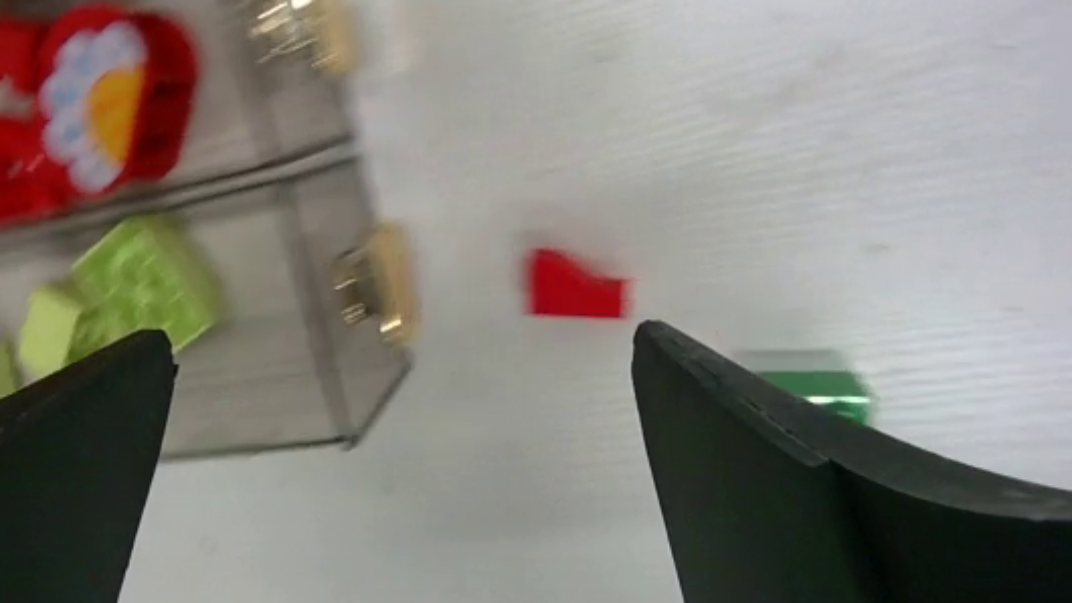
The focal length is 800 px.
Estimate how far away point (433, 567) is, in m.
0.303
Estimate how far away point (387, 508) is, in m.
0.303
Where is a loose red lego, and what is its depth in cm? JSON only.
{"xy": [577, 286], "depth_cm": 25.2}
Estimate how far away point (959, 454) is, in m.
0.248
